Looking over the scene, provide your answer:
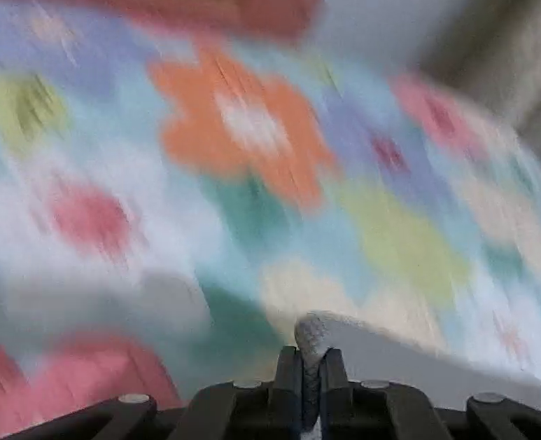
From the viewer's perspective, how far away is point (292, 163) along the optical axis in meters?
0.413

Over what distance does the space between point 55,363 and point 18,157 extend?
127mm

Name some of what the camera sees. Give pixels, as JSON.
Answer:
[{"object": "grey cloth", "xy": [320, 337]}]

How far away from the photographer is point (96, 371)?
0.663 ft

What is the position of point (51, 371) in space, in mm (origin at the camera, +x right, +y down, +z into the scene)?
(-89, 59, 191)

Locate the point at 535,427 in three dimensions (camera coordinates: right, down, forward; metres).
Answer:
(0.046, 0.035, 0.077)

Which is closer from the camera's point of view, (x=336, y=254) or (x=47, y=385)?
(x=47, y=385)

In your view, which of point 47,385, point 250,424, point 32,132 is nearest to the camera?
point 250,424

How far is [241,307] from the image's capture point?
10.62 inches

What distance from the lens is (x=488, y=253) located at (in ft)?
1.671

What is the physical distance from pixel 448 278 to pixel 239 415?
0.362 m

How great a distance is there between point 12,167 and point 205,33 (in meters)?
0.313

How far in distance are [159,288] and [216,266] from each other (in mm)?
41

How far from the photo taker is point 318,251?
34.3cm

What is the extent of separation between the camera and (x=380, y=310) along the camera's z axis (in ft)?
1.095

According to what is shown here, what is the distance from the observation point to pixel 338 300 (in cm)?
31.8

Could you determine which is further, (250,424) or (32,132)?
(32,132)

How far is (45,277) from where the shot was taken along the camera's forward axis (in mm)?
221
